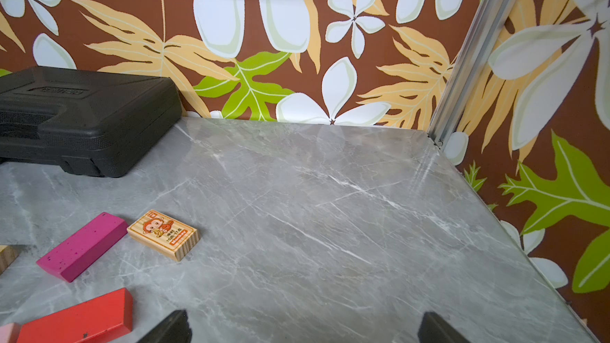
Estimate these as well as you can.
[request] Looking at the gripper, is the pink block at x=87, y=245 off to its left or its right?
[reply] left
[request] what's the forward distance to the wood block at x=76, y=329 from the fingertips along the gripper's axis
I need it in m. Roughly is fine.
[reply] 0.04
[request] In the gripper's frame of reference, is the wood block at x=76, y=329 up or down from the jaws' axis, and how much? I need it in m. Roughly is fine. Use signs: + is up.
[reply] -0.06
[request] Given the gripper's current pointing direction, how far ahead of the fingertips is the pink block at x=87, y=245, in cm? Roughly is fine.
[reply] 10
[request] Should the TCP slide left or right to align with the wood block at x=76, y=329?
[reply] left
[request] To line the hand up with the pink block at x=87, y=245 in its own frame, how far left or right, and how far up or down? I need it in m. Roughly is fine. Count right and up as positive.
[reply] [-0.20, -0.04]
